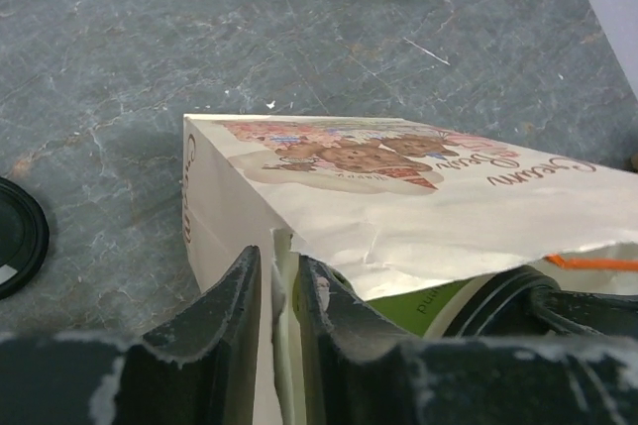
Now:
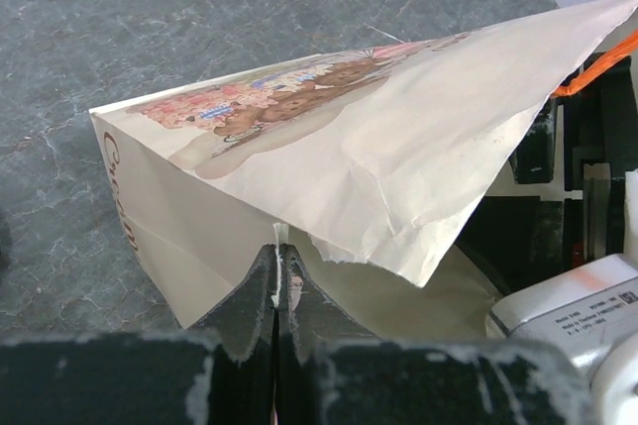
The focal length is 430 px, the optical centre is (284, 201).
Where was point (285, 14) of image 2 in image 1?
[328, 23]
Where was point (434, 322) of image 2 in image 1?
hidden
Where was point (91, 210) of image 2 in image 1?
[130, 207]
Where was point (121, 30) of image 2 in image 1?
[169, 31]
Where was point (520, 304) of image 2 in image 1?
moved
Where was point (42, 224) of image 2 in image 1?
[85, 217]
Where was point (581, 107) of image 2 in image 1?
moved
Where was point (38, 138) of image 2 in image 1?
[86, 134]
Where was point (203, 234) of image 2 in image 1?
hidden
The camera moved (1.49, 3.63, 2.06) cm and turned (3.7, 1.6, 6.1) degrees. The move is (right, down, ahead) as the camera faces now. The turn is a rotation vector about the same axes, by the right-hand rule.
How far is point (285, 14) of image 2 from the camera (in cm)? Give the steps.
In image 1: (328, 23)
Lens distortion: small
Corrected for the turn = (328, 23) rotated by (-3.7, -1.6, -6.1) degrees = (298, 52)
Parallax in y = 52 - 14 = 38 px
Pixels from centre = 52 - 201 = -149 px
Depth = (focal length * move down - pixels from centre * move ahead) / parallax = (430 * 3.63 - (-149) * 2.06) / 38 = (1560.9 - (-306.94)) / 38 = 1867.84 / 38 = 49.2 cm
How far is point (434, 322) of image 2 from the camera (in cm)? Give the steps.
In image 1: hidden, so can't triangulate
Depth by eye ~ 23.2 cm
